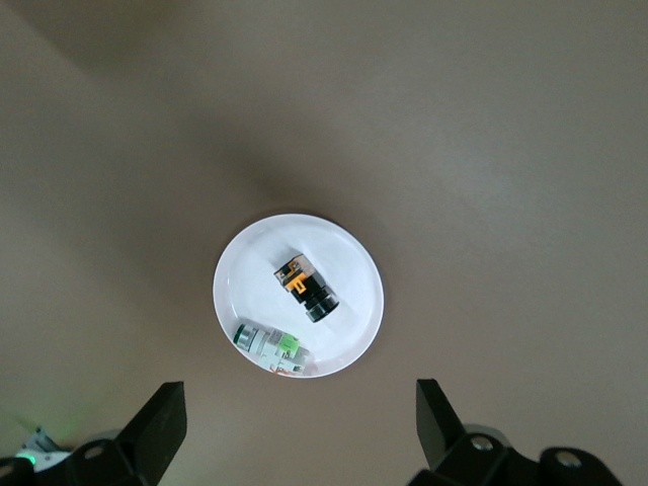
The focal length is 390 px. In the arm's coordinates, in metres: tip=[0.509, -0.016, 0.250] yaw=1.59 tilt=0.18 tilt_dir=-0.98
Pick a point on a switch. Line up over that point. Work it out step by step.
Switch: pixel (306, 289)
Spot straight below the gripper: (350, 250)
Offset right in the image ≈ -0.043 m
Offset up in the image ≈ -0.033 m
Image right, in the arm's axes = (cos(yaw), sin(yaw)) = (cos(1.59), sin(1.59)) = (-0.019, 1.000)
Image up, in the arm's axes = (-sin(yaw), cos(yaw)) = (-1.000, -0.019)
Move = offset right × image right + offset up × image up = -0.043 × (-0.019, 1.000) + (-0.033) × (-1.000, -0.019) = (0.034, -0.042) m
Target = tip + move = (0.509, -0.016) + (0.034, -0.042) = (0.543, -0.058) m
Length of the move = √(0.034² + (-0.042)²) = 0.054 m
Lined up to begin with (within 0.02 m)? 0.054 ≥ 0.02, so no
